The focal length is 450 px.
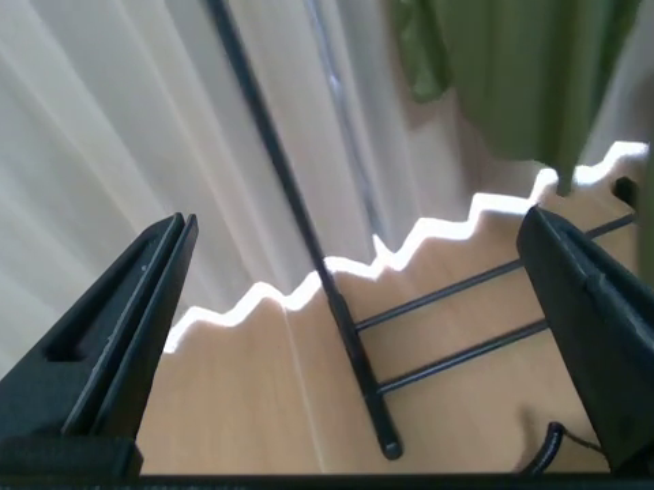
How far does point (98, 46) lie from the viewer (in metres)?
0.635

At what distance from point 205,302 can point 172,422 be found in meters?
0.264

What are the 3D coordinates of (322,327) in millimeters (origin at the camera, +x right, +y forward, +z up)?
(-11, 1005, -185)

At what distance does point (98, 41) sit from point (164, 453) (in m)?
0.772

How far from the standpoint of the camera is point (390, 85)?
0.775 m

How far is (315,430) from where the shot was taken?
0.849 meters

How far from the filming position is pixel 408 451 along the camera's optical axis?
2.568ft

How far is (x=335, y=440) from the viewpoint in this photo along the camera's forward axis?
2.716ft

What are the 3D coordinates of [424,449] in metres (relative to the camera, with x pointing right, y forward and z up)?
(0.171, 0.779, -0.360)

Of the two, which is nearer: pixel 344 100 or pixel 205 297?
pixel 344 100

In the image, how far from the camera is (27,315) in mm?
932

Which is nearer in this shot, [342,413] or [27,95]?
[27,95]

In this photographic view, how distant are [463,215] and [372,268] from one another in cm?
24.4

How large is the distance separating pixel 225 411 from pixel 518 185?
81.2 cm

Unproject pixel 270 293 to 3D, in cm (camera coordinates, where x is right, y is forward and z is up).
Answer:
(-13.5, 106.2, -11.4)

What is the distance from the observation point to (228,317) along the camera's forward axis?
3.502 ft

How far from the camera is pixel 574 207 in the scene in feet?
3.372

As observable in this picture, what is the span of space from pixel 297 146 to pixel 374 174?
169 mm

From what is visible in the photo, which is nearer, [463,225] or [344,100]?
[344,100]

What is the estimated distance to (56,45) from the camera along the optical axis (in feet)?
2.039

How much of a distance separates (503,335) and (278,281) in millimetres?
493
